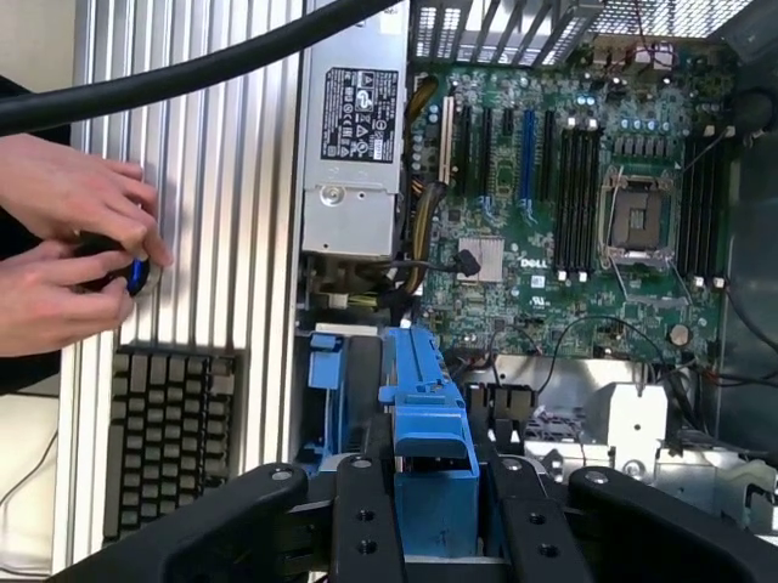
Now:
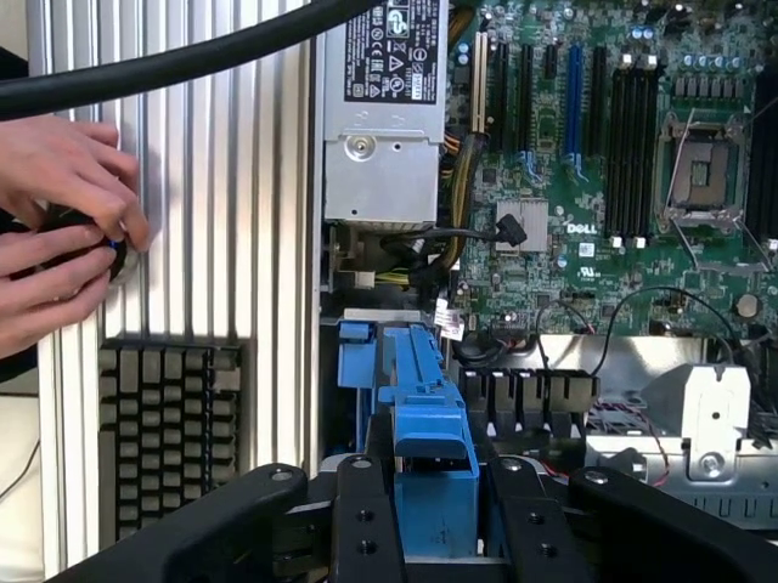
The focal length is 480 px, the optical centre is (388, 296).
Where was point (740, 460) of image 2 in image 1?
[659, 468]
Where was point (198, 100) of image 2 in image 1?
[210, 146]
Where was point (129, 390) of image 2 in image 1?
[138, 390]
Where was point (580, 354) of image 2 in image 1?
[534, 372]
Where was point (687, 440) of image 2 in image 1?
[613, 448]
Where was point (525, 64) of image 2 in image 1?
[485, 124]
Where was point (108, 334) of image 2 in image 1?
[123, 341]
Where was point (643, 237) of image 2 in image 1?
[585, 272]
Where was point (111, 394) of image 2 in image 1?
[122, 393]
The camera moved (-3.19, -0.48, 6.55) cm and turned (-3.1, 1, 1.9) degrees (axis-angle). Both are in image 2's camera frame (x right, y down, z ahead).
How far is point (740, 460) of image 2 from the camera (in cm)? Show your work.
Match in image 1: (659, 468)
Lens distortion: small
Corrected for the turn = (659, 468) rotated by (3.1, -1, -1.9) degrees = (649, 429)
Shift in x = 649 - 740 = -91 px
Pixels from centre = 649 - 388 = 261 px
Depth = (focal length * move right - pixels from centre * move ahead) / shift = (480 * (-3.19) - 261 * 6.55) / (-91) = (-1531.2 - 1709.55) / (-91) = -3240.75 / (-91) = 35.6 cm
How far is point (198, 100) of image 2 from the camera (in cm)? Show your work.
Match in image 1: (210, 146)
Lens distortion: small
Corrected for the turn = (210, 146) rotated by (3.1, -1, -1.9) degrees = (192, 122)
Shift in y = 122 - 100 = 22 px
Pixels from centre = 122 - 296 = -174 px
Depth = (focal length * move down - pixels from centre * move ahead) / shift = (480 * (-0.48) - (-174) * 6.55) / 22 = (-230.4 - (-1139.7)) / 22 = 909.3 / 22 = 41.3 cm
